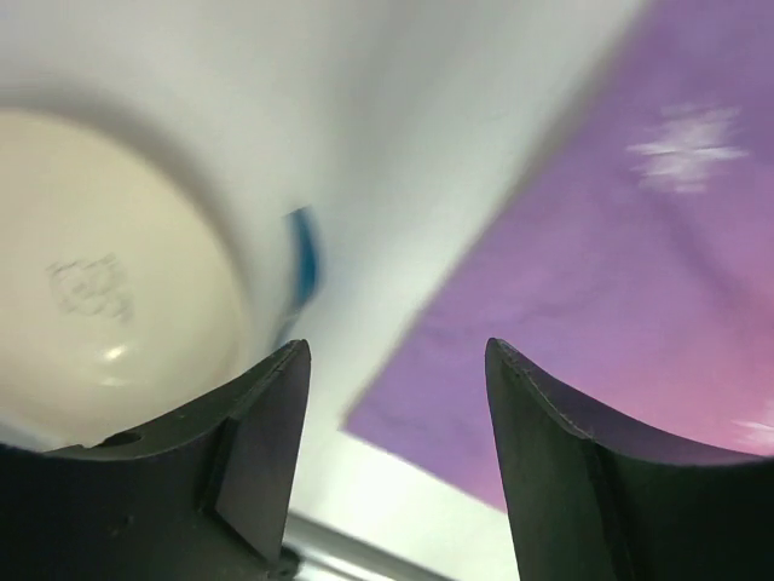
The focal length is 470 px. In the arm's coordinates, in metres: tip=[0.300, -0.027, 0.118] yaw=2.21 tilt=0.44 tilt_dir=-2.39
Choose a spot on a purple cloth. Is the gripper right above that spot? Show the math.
Purple cloth: pixel (624, 272)
Going straight down, the gripper lands at: (409, 240)
Error right in the image ~ 0.112 m
Error up in the image ~ -0.016 m
Image right, in the arm's axes = (cos(yaw), sin(yaw)) = (cos(2.21), sin(2.21)) = (-0.597, 0.803)
Image up, in the arm's axes = (-sin(yaw), cos(yaw)) = (-0.803, -0.597)
Move = error right * image right + error up * image up = 0.112 * (-0.597, 0.803) + (-0.016) * (-0.803, -0.597) = (-0.054, 0.099) m
Goal = tip + move = (0.300, -0.027) + (-0.054, 0.099) = (0.246, 0.072) m
Length of the move = sqrt((-0.054)**2 + 0.099**2) = 0.113 m
Lined up (within 0.02 m)? 0.113 >= 0.02, so no
